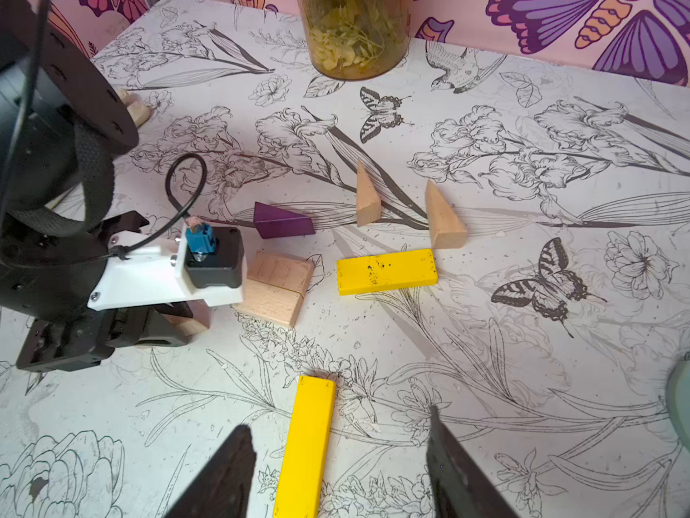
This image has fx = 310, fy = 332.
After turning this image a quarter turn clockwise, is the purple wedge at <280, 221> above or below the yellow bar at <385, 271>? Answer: above
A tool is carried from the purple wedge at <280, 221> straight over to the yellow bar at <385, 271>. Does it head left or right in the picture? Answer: right
